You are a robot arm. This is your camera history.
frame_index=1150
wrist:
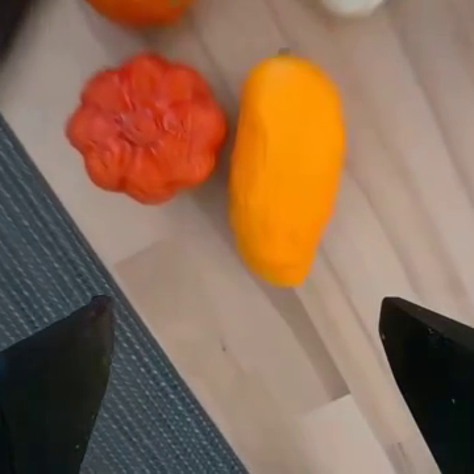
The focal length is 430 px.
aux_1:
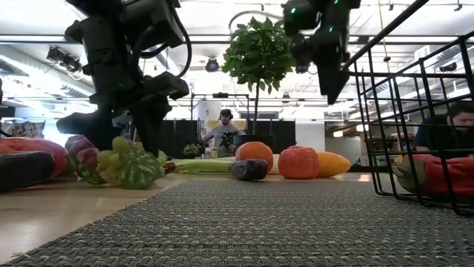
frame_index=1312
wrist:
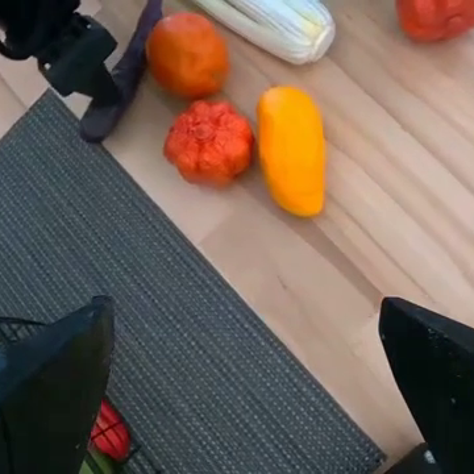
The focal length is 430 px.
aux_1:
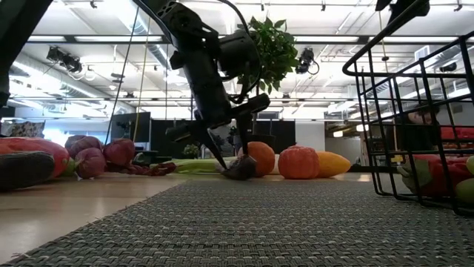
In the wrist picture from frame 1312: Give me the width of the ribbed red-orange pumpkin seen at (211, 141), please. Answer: 7.4 centimeters
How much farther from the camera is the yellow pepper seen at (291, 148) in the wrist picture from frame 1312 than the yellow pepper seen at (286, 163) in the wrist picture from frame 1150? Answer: 14.6 centimeters
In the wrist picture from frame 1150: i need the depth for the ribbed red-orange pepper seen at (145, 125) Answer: 19.9 centimeters
